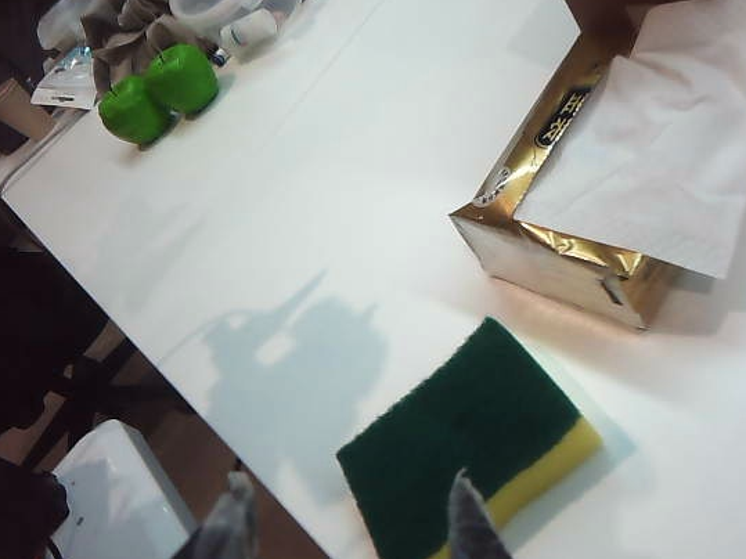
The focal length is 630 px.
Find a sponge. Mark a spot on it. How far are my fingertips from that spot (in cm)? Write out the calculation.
Where the fingertips would meet: at (356, 489), depth ~ 9.6 cm
Sponge: at (462, 461), depth ~ 26.4 cm
Ahead = object depth - fingertip depth = 26.4 - 9.6 = 16.8 cm
Right of the fingertips ~ 2.9 cm
Down from the fingertips ~ 5.4 cm
Distance = sqrt(ahead**2 + right**2 + down**2) = sqrt(16.8**2 + 2.9**2 + 5.4**2) = 17.9 cm
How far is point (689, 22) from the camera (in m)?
0.281
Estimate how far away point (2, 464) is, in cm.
41.6
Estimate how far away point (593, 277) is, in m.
0.268
